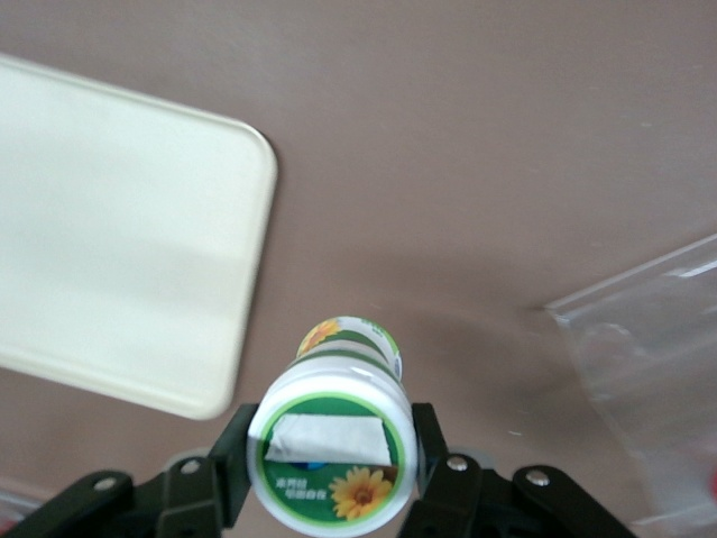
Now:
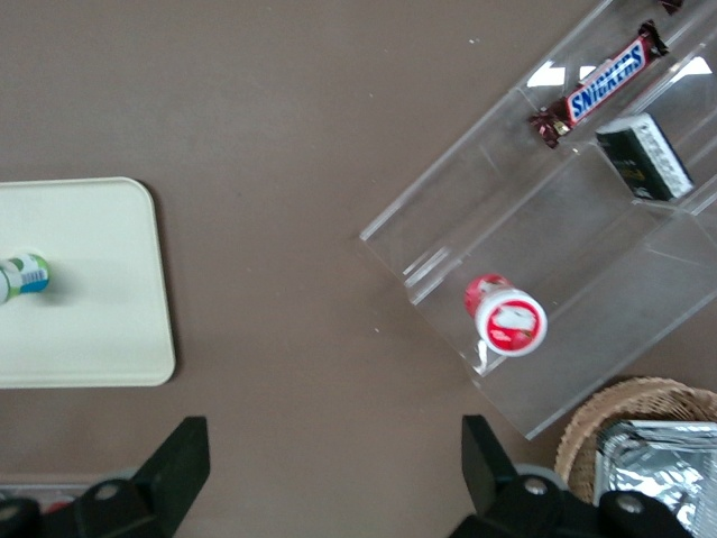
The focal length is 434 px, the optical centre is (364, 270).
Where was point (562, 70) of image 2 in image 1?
out of view
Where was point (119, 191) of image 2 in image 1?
[229, 142]
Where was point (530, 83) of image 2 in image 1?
out of view
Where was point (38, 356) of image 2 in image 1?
[36, 330]
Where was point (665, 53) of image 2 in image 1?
out of view
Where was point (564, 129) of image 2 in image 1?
out of view
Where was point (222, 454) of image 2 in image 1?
[250, 522]
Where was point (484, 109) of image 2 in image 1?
out of view
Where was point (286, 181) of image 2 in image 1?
[476, 205]
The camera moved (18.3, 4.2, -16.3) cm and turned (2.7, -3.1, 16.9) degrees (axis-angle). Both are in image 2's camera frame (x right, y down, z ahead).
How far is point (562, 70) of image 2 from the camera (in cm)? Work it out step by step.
Match in image 1: out of view, so can't triangulate
Estimated depth: about 47.0 cm
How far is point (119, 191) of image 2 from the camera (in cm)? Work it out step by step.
Match in image 1: (229, 142)
Lens distortion: small
With the camera's turn undone = (229, 142) rotated by (-2.7, 3.1, -16.9) degrees = (228, 206)
Shift in x = 228 - 119 = 109 px
Pixels from centre = 228 - 364 = -136 px
Depth = (focal length * move right - pixels from centre * move ahead) / shift = (434 * 18.3 - (-136) * (-16.3)) / 109 = (7942.2 - 2216.8) / 109 = 5725.4 / 109 = 52.5 cm
